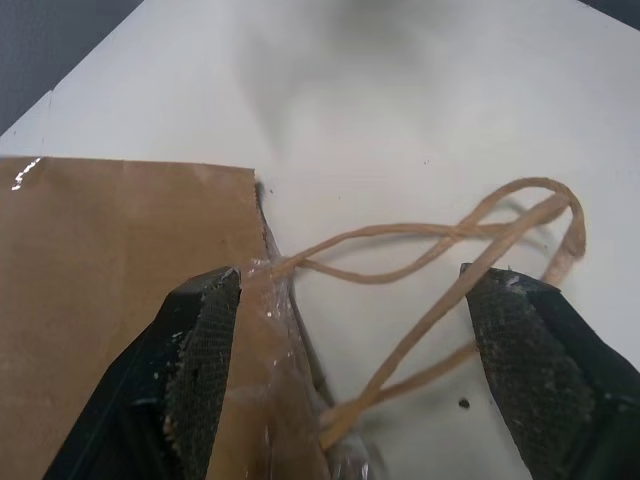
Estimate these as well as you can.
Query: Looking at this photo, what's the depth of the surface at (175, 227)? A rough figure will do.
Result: 6 inches.
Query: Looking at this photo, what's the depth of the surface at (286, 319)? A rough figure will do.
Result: 6 inches.
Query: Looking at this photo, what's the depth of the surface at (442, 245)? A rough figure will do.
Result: 5 inches.
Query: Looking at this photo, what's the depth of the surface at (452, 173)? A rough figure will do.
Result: 6 inches.
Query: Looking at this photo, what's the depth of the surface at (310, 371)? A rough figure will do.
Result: 5 inches.
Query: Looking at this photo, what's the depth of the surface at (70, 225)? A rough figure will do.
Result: 6 inches.
